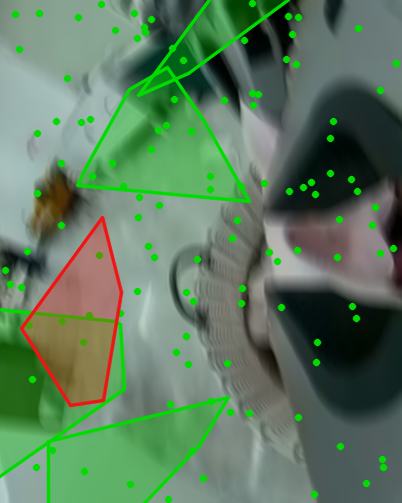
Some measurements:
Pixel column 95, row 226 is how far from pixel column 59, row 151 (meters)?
1.67 metres
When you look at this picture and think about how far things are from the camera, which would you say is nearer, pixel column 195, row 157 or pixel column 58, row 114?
pixel column 195, row 157
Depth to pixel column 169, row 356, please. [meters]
0.87 metres
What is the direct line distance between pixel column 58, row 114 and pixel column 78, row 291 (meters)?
2.35 metres
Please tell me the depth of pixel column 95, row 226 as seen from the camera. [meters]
2.22 metres
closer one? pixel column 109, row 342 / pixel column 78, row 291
pixel column 109, row 342
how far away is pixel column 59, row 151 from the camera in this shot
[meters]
2.75 metres
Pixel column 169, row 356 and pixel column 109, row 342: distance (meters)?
0.51 metres
